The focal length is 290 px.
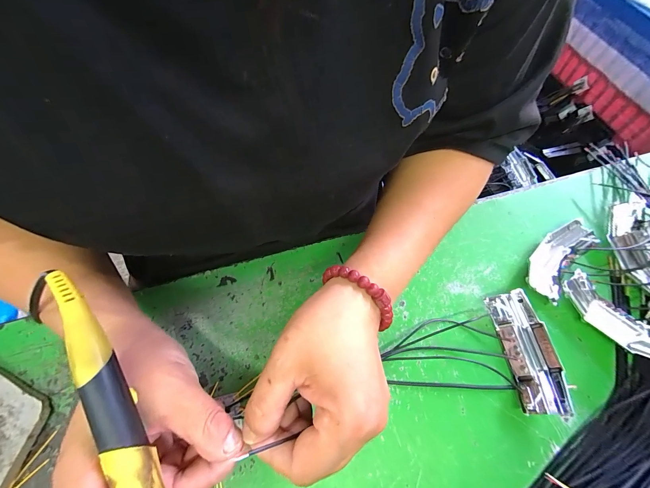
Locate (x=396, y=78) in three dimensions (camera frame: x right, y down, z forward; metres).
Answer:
(0.038, -0.087, 0.151)

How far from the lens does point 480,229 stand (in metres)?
0.32

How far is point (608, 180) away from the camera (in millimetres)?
337

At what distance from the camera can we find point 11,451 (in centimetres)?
22.3

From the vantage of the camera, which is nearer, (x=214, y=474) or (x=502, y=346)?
(x=214, y=474)

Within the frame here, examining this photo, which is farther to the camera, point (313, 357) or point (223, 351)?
point (223, 351)

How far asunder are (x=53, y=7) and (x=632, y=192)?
48.6 cm

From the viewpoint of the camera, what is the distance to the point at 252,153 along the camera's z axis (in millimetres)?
144

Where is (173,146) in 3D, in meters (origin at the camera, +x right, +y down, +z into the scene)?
(-0.073, -0.047, 0.137)

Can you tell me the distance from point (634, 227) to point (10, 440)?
1.947 ft

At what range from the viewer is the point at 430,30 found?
0.13m

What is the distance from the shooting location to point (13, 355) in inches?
10.43

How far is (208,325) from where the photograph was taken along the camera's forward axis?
0.28 metres

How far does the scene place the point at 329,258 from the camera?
306 mm

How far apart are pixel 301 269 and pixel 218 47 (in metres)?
0.21

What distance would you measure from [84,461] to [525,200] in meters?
0.43

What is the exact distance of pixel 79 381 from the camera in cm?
13.3

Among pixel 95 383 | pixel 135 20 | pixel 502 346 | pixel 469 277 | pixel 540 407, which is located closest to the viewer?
pixel 135 20

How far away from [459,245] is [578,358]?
140 millimetres

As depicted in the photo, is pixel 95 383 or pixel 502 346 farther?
pixel 502 346

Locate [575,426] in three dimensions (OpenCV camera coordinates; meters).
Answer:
(0.205, 0.149, 0.235)

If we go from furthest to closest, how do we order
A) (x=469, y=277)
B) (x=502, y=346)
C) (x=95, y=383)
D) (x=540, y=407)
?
(x=469, y=277), (x=502, y=346), (x=540, y=407), (x=95, y=383)

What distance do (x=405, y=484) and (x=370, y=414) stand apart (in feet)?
0.42
